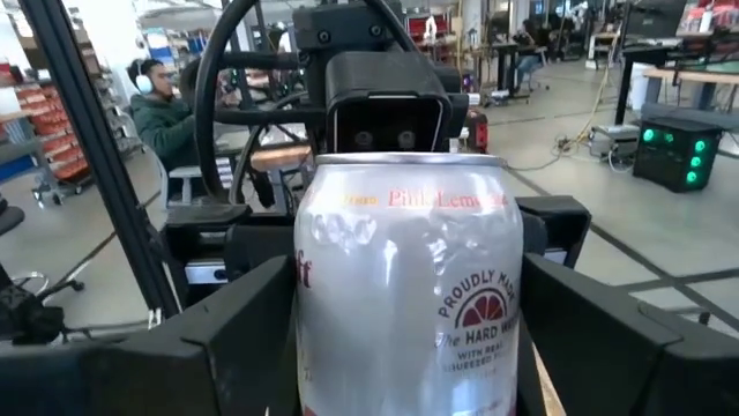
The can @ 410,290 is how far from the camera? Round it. Around 3 in
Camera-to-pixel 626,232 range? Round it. Around 92 in
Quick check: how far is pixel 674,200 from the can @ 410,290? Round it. Around 130 in
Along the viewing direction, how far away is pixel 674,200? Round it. Around 102 in
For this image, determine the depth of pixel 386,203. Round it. Around 3 in
